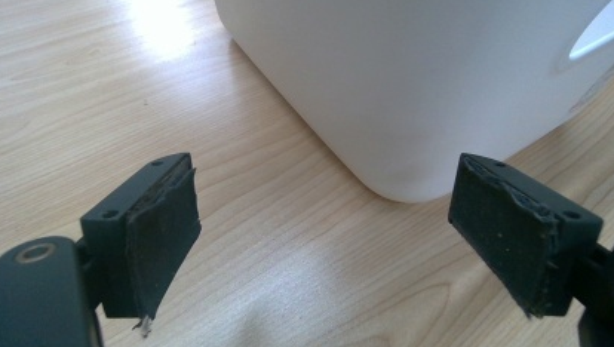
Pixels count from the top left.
Depth estimate for the point at [358, 283], please. (Unit: cm)
About 15 cm.
Give me the direct distance from the point at [472, 316] to the point at [249, 195]. (Unit: cm)
About 12 cm.
Which one is closer up, the point at [279, 77] or the point at [248, 315]?
The point at [248, 315].
Please determine how far apart the point at [528, 285] and the point at [211, 57] are. (Unit: cm)
About 24 cm.
Is the point at [211, 57] or is the point at [528, 285] the farther one from the camera?
The point at [211, 57].
